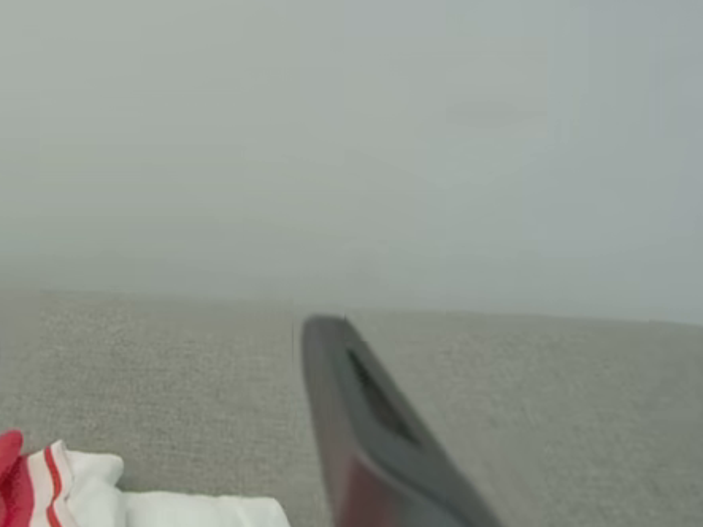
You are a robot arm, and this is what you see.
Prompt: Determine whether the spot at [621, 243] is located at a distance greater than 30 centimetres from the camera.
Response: yep

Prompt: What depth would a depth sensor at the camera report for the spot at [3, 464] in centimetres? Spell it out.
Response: twenty-eight centimetres

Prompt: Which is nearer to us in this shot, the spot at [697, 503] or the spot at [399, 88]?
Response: the spot at [697, 503]

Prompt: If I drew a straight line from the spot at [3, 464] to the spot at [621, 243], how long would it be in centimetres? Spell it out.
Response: forty-nine centimetres

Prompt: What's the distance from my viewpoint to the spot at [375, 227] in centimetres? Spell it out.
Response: sixty-two centimetres

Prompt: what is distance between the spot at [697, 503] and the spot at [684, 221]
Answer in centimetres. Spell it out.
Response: thirty-two centimetres

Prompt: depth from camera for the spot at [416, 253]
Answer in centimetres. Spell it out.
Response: sixty-three centimetres

